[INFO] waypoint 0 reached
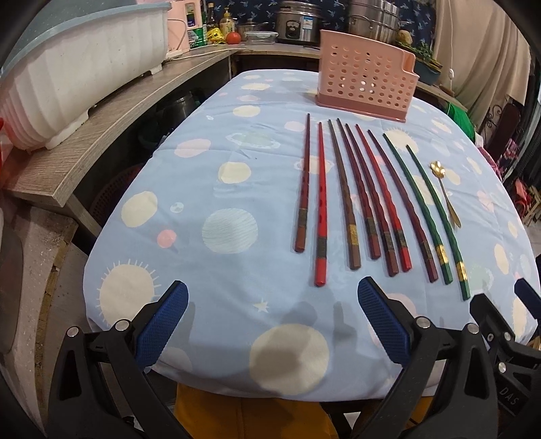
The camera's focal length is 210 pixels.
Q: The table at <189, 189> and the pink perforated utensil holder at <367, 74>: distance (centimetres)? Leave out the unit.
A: 33.1
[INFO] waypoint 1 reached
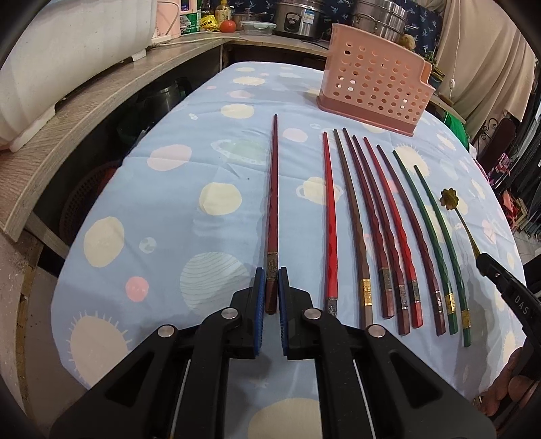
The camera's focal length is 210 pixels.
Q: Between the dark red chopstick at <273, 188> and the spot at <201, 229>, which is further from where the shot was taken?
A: dark red chopstick at <273, 188>
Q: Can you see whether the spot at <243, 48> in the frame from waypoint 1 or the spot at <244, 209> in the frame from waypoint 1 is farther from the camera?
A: spot at <243, 48> in the frame from waypoint 1
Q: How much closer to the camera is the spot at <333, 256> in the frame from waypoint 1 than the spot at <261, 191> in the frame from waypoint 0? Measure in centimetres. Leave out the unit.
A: 5.5
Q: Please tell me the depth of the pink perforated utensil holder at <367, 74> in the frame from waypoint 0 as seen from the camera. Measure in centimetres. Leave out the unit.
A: 26.1
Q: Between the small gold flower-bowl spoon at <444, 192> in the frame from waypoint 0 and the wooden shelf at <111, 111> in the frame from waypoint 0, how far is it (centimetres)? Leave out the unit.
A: 48.6
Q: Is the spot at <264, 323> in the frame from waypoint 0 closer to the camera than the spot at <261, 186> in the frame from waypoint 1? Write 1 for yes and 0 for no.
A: 1
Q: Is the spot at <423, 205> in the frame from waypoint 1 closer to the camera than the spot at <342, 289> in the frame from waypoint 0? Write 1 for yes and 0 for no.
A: 0
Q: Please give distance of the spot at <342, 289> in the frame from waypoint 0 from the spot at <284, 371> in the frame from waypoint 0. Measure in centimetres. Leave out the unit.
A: 7.4
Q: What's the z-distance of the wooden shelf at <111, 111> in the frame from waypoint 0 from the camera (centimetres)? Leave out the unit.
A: 20.8
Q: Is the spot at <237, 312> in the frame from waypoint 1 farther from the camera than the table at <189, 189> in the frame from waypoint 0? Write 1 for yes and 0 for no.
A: 0
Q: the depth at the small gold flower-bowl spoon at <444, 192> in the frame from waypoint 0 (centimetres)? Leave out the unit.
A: 20.8
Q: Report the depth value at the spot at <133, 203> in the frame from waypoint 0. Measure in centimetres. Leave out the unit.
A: 19.2
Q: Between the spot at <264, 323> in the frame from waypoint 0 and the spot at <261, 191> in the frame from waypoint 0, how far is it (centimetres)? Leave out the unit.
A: 12.1
